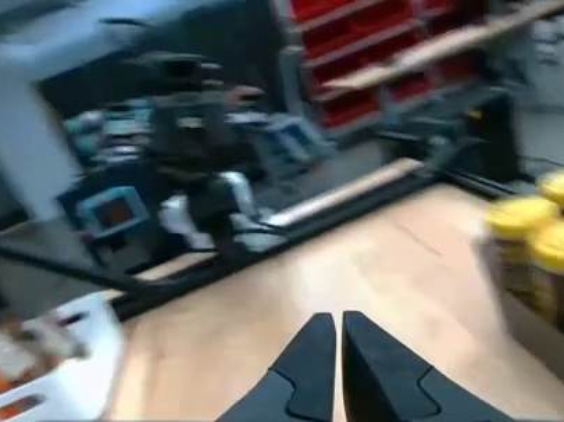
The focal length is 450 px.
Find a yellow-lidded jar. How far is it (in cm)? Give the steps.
Location: (520, 214)
Endpoints: (503, 284), (528, 196)
Size in pixels = √((528 − 503)² + (284 − 196)²) = 91 px
True size ≈ 7.1 cm
Depth = focal length × true size / size in pixels = 450 × 7.1 / 91 = 35.1 cm
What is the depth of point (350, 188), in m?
0.861
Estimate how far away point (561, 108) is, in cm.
315.3
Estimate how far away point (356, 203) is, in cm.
76.7
